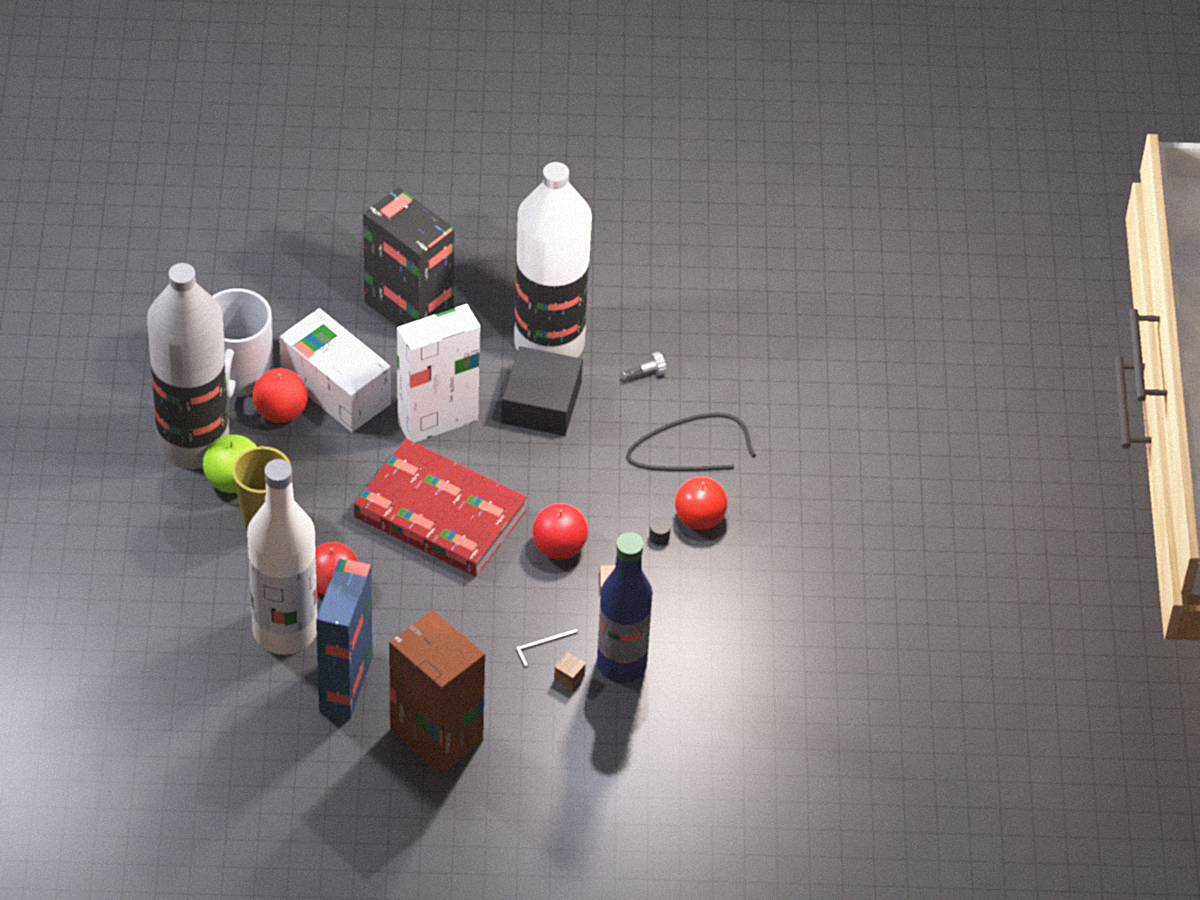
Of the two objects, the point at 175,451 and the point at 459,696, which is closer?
the point at 459,696

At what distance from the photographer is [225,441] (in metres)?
4.933

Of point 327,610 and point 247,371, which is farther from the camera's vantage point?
point 247,371

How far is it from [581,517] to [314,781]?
0.466 metres

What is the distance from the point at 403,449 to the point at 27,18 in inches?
35.57

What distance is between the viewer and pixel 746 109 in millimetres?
5391

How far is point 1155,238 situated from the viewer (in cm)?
483.3

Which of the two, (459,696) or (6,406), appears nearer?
(459,696)

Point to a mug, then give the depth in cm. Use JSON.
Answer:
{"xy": [245, 339], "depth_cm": 498.1}

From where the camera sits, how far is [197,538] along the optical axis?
4921mm

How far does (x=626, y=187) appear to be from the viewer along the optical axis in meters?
5.298

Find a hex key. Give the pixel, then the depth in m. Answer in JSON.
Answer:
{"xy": [540, 642], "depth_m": 4.838}

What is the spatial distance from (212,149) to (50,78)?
9.80 inches

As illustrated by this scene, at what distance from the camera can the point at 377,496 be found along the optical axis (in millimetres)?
4935

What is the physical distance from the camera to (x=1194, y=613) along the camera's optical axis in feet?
15.096

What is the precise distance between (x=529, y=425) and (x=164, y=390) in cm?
45.9

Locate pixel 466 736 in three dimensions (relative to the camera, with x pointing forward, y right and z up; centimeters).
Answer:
(471.1, -15.3, -32.8)

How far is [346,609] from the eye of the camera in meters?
4.637

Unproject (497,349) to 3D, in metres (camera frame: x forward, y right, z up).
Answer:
(5.121, -0.128, 0.125)
